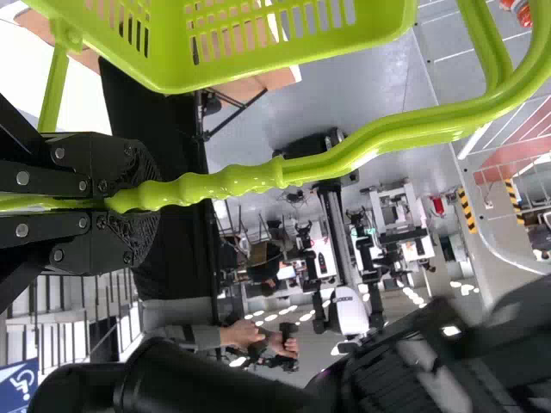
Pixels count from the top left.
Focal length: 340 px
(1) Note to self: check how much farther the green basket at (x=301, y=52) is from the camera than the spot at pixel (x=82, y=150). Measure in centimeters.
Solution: About 16.4 cm further away.
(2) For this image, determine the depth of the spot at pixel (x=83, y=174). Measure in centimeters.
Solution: About 15.1 cm.
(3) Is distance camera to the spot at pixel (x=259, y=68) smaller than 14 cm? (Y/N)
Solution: N
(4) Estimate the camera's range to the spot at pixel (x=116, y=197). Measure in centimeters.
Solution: Approximately 16.5 cm.
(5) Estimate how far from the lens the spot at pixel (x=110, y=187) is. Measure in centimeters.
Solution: The camera is 16.5 cm from the spot at pixel (x=110, y=187).
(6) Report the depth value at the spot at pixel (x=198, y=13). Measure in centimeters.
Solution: The camera is 33.4 cm from the spot at pixel (x=198, y=13).
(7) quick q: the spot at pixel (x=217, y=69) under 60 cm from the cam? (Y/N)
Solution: Y
